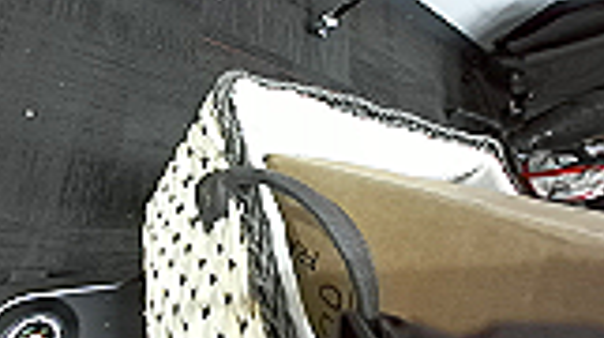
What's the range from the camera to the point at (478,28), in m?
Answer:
about 1.879 m
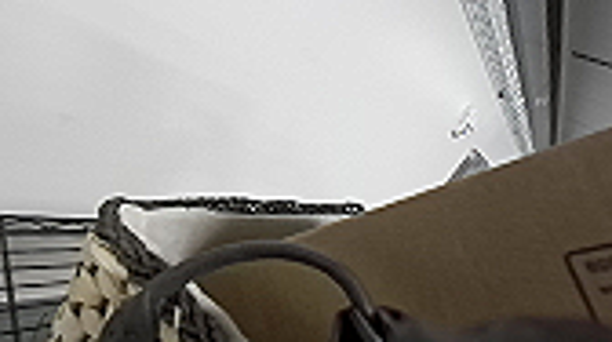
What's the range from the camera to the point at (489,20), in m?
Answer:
about 0.970 m
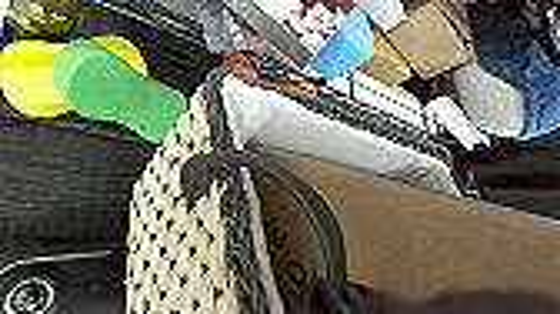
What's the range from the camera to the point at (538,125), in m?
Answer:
about 0.464 m
